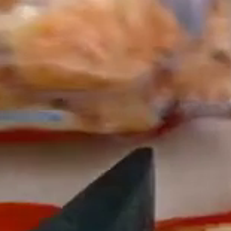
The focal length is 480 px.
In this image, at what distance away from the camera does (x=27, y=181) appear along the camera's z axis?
12.0 cm

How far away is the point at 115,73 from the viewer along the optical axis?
4.11 inches

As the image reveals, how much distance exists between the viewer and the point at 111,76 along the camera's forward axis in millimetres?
104

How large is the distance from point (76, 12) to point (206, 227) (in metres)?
0.057

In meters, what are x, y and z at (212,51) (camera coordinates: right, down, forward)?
(0.024, -0.016, 0.114)

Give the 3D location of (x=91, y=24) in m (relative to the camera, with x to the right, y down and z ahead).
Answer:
(-0.005, -0.020, 0.105)

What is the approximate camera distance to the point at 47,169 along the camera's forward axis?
0.399ft

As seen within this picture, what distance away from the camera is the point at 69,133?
119 millimetres

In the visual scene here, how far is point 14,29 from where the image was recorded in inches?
3.98

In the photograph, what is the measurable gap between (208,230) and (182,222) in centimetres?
1.1

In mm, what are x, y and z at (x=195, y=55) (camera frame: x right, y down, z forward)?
(19, -14, 112)

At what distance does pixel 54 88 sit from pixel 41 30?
1.2 cm

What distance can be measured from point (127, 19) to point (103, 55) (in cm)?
1.1

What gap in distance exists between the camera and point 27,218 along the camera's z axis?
0.361 feet

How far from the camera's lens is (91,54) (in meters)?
0.104

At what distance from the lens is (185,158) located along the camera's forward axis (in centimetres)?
13.1
